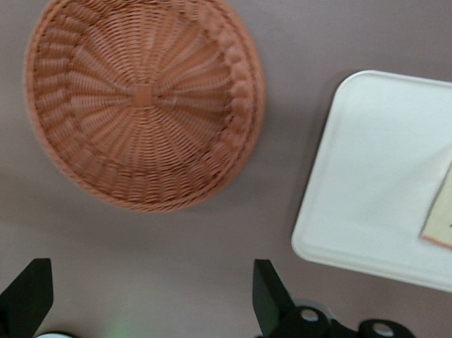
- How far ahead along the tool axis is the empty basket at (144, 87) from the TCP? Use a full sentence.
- In the gripper's forward direction, the gap from the tips to the empty basket at (144, 87) measures 11.5 in.
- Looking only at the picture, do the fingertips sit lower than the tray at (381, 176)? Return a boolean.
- True.
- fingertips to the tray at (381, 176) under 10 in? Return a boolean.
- false
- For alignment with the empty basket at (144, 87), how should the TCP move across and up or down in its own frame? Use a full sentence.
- The sideways and vertical offset from the gripper's axis to the empty basket at (144, 87) is 1.3 in to the left and 3.6 in up.
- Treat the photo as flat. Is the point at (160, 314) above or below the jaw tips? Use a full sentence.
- In the photo, the point at (160, 314) is below the jaw tips.
